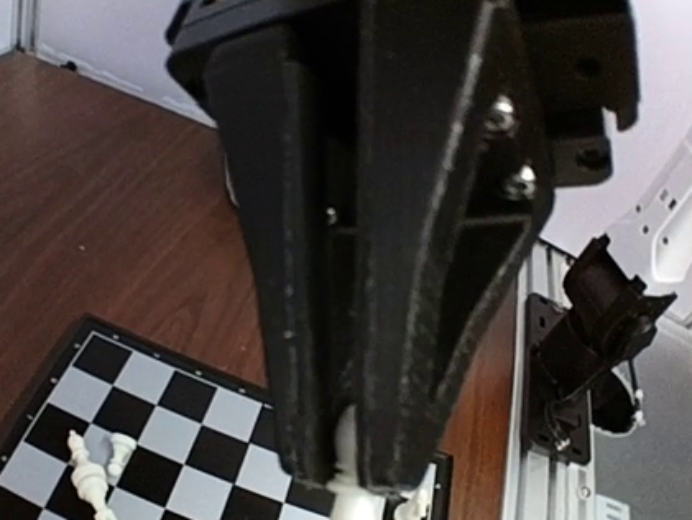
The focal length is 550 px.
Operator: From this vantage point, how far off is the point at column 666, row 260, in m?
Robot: Estimated at 0.362 m.
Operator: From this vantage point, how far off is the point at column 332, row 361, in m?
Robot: Estimated at 0.097 m.
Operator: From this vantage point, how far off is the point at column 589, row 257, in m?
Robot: Estimated at 0.418 m.
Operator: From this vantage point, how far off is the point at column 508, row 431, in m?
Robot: Estimated at 0.434 m.
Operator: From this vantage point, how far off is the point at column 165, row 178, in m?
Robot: Estimated at 0.522 m.
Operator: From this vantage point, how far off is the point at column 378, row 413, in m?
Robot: Estimated at 0.079 m.
